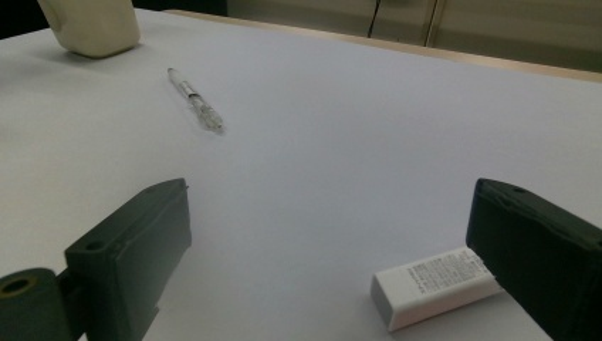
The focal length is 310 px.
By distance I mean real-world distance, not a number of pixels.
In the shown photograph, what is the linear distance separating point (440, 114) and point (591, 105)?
15.0 centimetres

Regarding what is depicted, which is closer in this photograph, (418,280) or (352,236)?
(418,280)

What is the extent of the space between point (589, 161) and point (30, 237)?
1.238ft

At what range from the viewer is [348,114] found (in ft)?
0.921

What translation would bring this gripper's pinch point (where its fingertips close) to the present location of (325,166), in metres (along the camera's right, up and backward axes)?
(0.009, 0.009, -0.111)

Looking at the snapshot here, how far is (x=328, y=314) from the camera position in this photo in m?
0.141

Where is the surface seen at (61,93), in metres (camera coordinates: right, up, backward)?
(-0.244, 0.079, -0.313)

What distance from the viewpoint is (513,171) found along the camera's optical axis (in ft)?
0.722

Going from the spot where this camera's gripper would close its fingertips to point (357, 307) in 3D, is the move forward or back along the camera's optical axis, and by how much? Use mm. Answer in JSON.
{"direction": "forward", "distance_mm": 32}

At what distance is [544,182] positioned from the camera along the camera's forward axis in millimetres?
212

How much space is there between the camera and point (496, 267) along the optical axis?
0.266 feet

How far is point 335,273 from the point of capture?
0.518 ft

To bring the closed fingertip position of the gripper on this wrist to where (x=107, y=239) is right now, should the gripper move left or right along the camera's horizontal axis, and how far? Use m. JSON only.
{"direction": "left", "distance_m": 0.046}

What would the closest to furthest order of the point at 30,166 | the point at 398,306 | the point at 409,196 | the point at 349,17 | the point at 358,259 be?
the point at 398,306, the point at 358,259, the point at 409,196, the point at 30,166, the point at 349,17

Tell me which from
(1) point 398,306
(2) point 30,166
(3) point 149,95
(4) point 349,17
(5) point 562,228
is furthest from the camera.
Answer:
(4) point 349,17

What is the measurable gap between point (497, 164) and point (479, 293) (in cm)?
12.7

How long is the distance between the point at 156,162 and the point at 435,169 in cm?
20.3

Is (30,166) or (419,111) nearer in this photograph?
(30,166)

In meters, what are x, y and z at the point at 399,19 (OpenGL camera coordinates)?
(0.445, 0.677, -1.379)

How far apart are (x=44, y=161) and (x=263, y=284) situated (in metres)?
0.199

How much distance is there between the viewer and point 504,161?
23.0 cm

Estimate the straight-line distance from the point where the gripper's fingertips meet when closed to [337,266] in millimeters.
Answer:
66

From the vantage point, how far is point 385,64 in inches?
14.52

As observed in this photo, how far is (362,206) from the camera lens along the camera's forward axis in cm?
19.4

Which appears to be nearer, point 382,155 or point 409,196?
point 409,196

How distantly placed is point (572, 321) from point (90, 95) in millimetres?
379

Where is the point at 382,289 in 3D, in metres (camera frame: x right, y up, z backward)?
(0.035, -0.050, -0.130)
